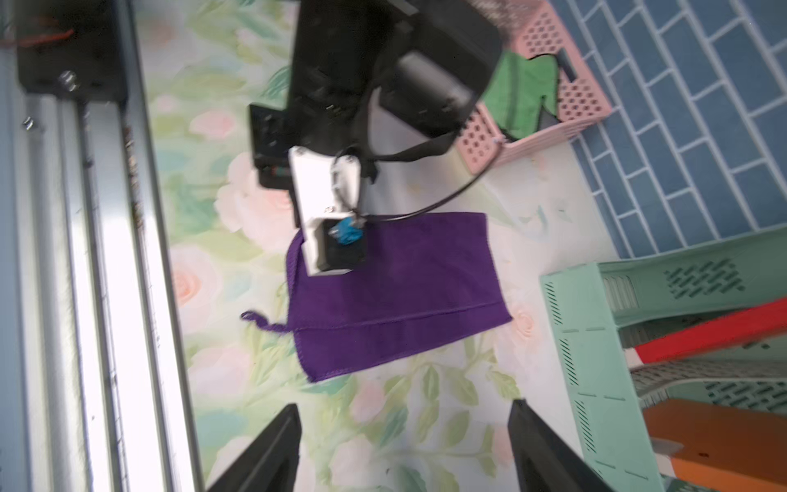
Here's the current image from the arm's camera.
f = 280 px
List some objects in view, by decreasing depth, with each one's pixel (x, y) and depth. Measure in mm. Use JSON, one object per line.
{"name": "green plastic basket", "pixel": [587, 305], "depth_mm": 377}
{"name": "purple drawstring pouch", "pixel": [428, 281], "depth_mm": 359}

